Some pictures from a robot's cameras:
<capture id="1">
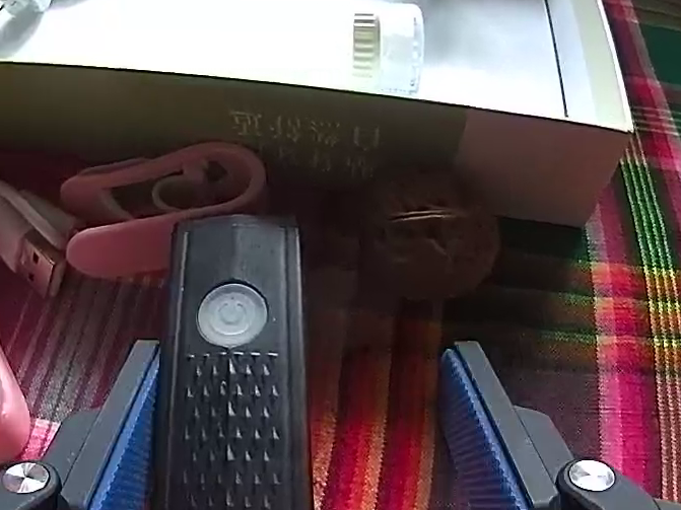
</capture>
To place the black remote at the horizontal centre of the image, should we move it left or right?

right

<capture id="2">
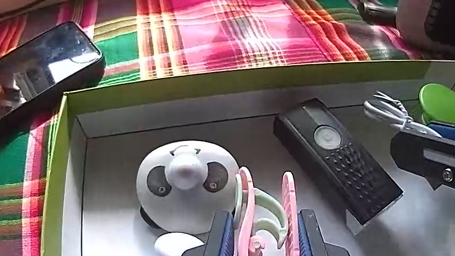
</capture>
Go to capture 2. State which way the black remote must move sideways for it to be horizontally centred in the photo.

left

